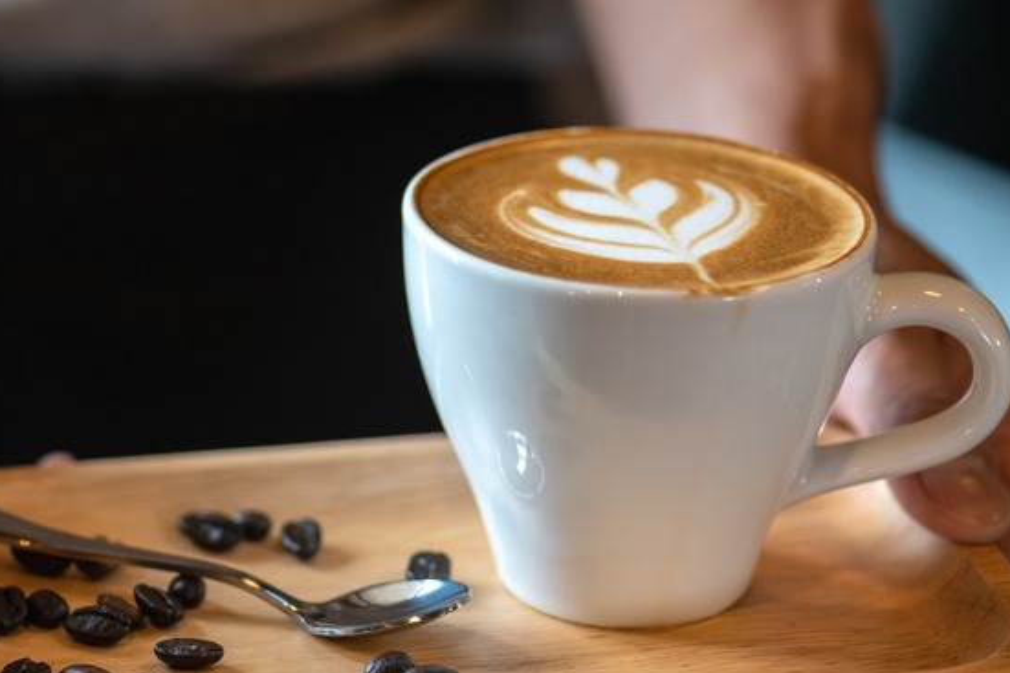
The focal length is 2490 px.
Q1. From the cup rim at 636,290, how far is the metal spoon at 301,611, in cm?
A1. approx 9.6 centimetres

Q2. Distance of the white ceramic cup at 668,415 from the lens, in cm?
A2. The white ceramic cup at 668,415 sits about 45.3 centimetres away.

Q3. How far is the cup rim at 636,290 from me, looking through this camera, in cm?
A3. The depth is 44.1 centimetres.

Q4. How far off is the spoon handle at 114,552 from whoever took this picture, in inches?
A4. 19.4 inches or so.

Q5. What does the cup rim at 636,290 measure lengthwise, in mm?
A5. Around 88 millimetres long.

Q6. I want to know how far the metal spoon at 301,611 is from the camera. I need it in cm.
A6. Roughly 48.1 centimetres.

